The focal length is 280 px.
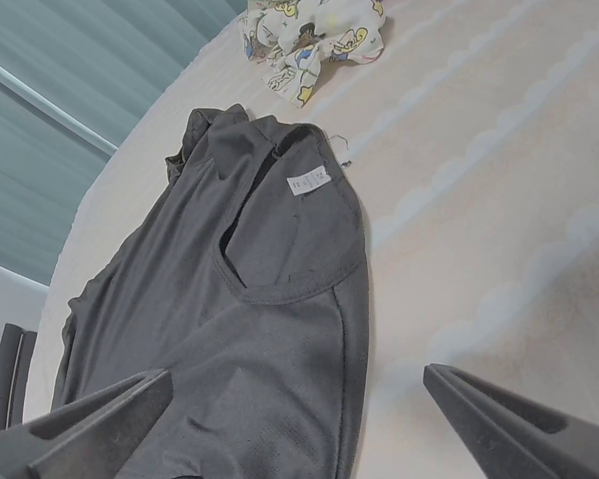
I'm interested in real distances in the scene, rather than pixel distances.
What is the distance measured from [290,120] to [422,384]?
0.863 feet

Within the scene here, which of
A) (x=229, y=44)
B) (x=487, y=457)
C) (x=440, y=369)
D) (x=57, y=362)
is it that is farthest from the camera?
(x=229, y=44)

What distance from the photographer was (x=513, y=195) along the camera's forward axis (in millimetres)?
123

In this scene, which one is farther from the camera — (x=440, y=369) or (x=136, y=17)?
(x=136, y=17)

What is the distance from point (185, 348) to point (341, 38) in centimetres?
34.5

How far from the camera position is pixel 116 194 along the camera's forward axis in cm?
66.9

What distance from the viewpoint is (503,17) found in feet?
0.554

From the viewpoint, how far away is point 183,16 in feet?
3.592

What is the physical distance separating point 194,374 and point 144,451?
9.6 cm

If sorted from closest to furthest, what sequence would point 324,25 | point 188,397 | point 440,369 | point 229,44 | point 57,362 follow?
point 440,369, point 188,397, point 324,25, point 57,362, point 229,44

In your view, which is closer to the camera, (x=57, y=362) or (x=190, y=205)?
(x=190, y=205)

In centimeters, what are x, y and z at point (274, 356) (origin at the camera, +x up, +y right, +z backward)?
(-7.3, -1.5, -16.5)

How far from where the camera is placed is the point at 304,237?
0.194m

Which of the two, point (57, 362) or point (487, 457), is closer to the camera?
point (487, 457)

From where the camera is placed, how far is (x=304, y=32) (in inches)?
10.83

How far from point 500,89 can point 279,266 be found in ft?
0.658

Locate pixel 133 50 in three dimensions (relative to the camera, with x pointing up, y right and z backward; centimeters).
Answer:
(98.6, -86.2, -112.2)

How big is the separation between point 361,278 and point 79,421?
139 mm

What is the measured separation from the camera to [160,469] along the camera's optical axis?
0.527 ft

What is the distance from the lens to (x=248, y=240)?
226 mm

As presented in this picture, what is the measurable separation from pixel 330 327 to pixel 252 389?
68 mm

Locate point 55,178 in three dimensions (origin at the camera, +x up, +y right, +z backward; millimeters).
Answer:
(392, -1591, -1401)

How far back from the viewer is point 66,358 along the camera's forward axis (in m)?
0.389
